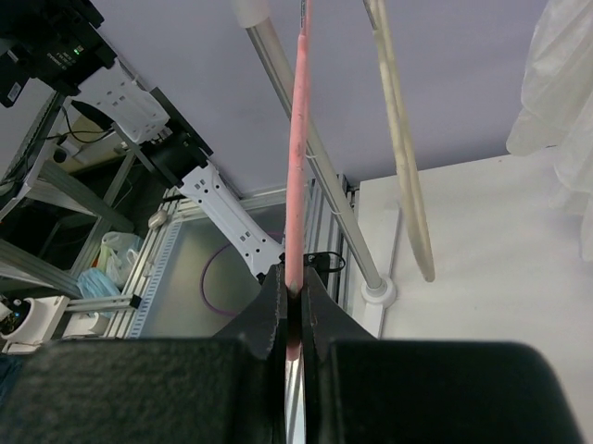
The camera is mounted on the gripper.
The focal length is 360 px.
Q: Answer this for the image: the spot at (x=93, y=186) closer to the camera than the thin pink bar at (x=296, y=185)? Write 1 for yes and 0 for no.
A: 0
